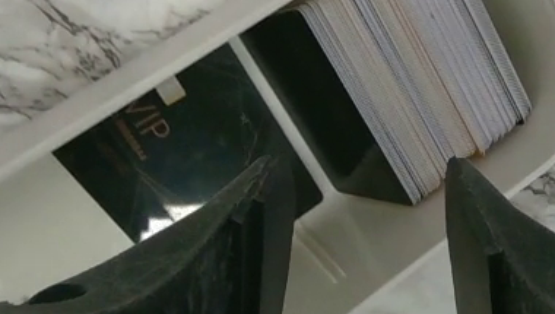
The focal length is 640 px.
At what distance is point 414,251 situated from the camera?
21.3 cm

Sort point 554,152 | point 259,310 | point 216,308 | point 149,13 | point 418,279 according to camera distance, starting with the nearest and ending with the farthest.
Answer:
1. point 216,308
2. point 259,310
3. point 554,152
4. point 149,13
5. point 418,279

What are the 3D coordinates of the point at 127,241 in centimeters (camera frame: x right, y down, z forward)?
(-5.7, 3.2, 26.5)

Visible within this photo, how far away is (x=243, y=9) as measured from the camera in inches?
8.79

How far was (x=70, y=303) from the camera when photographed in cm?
7.4

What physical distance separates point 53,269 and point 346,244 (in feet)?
0.36

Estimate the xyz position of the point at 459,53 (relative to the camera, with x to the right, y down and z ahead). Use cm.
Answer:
(6.6, -3.7, 22.1)

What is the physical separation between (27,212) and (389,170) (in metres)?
0.14

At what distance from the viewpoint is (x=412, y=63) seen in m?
0.22

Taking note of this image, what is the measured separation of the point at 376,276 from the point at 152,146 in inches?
3.96

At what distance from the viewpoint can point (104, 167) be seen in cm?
25.6

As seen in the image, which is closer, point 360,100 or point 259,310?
point 259,310

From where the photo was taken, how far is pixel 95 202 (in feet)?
0.85

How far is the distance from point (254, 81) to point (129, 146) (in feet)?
0.18

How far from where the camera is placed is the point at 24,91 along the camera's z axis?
0.25m

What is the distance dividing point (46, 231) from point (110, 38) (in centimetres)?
7.6

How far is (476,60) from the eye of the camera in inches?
8.78

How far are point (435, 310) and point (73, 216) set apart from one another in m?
0.17

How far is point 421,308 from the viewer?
1.017 ft

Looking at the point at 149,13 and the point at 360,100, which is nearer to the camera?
the point at 360,100

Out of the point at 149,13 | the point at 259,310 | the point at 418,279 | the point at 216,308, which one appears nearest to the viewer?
the point at 216,308

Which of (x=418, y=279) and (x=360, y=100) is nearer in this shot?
(x=360, y=100)

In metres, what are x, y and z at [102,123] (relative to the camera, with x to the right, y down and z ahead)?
(-0.064, -0.013, 0.252)
